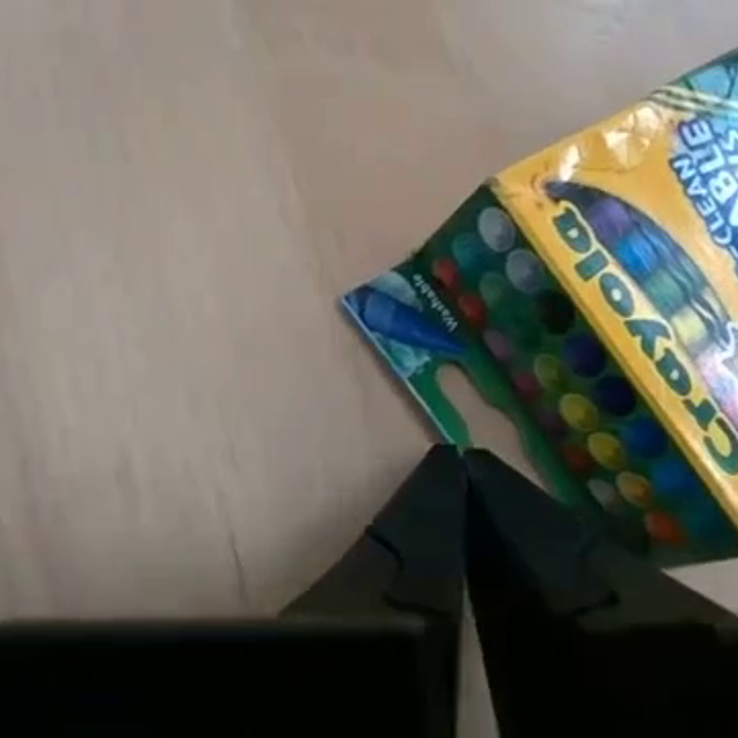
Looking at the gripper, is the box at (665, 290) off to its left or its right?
Right.
